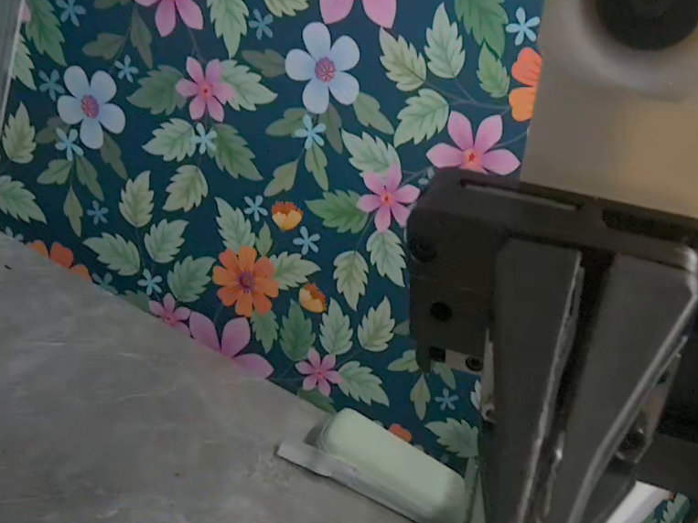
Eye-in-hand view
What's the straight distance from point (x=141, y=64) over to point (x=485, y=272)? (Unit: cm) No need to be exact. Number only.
72
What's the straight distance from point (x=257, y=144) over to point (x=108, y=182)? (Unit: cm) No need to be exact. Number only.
21
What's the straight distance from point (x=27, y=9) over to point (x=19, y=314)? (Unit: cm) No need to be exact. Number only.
35
